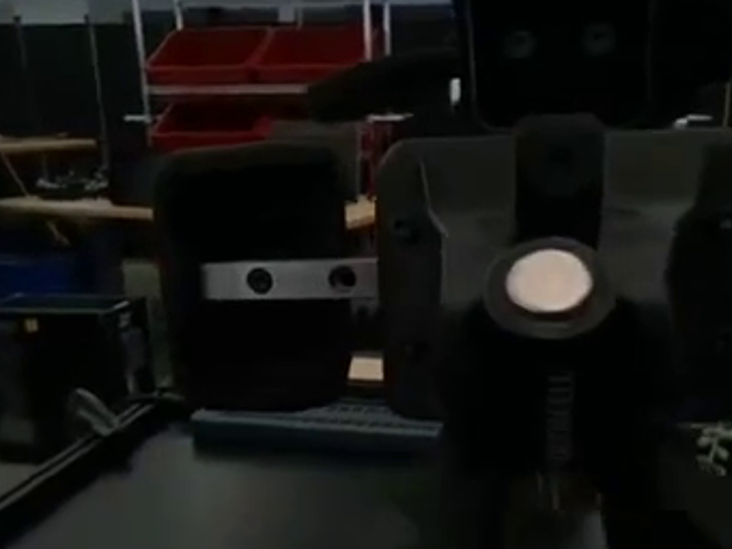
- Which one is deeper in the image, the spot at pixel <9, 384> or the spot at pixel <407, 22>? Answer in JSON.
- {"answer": "spot at pixel <407, 22>"}
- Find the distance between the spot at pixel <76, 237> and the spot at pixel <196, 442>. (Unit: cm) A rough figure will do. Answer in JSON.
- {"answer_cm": 309}
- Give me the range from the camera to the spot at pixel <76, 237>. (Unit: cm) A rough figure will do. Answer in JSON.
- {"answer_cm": 348}
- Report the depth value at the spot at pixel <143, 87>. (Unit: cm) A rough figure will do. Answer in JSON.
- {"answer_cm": 359}
